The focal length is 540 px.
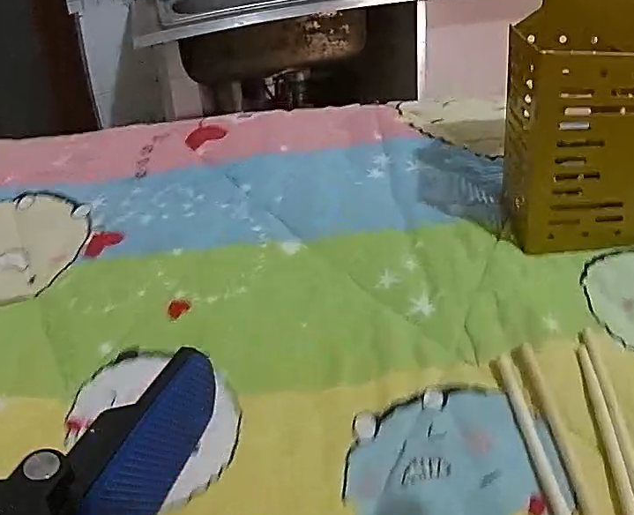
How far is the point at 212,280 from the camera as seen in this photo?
328 millimetres

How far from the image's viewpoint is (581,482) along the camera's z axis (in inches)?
7.47

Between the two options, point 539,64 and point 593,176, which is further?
point 593,176

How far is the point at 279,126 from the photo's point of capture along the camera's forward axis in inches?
19.00

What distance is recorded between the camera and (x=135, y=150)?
48.5 centimetres

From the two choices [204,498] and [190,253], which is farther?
[190,253]

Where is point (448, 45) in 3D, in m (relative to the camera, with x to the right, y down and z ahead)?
(0.296, -0.495, 1.178)

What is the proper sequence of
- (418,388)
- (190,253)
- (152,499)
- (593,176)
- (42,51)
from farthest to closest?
(42,51), (190,253), (593,176), (418,388), (152,499)

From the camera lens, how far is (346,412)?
9.61 inches

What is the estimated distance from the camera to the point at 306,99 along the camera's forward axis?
1459 mm

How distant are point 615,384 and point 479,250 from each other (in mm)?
125

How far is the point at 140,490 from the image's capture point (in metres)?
0.086

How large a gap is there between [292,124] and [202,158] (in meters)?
0.089

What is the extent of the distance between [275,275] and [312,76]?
126.1 centimetres

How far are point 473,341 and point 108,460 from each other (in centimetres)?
21.9

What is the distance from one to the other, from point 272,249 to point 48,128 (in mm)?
1466

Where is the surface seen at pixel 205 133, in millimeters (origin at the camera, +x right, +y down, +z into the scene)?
(-106, -111, 489)

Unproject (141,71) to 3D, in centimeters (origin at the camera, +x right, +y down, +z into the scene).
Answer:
(-54.5, -53.1, 151.2)

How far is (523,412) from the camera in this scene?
0.224 metres

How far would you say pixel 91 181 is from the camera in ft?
1.468

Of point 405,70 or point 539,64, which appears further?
point 405,70

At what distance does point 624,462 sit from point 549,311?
10.0 centimetres

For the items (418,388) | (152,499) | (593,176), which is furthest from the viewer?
(593,176)
